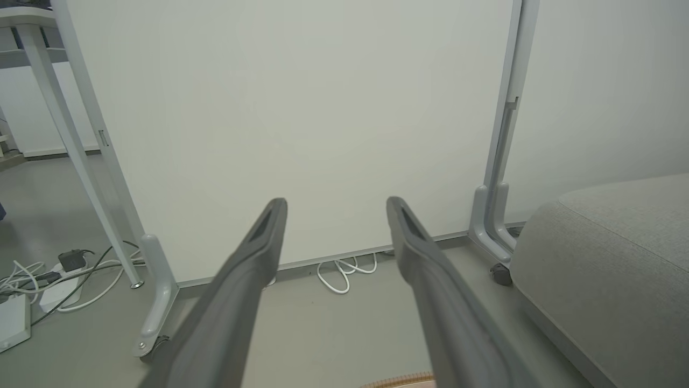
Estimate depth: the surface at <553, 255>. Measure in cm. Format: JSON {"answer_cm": 49.8}
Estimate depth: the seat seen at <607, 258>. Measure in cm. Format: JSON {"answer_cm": 40.6}
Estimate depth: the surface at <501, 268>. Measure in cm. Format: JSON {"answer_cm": 76.2}
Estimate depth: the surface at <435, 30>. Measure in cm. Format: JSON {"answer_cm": 60.9}
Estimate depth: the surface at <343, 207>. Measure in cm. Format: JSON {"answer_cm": 74.0}
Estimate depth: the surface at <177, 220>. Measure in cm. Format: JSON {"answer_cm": 65.5}
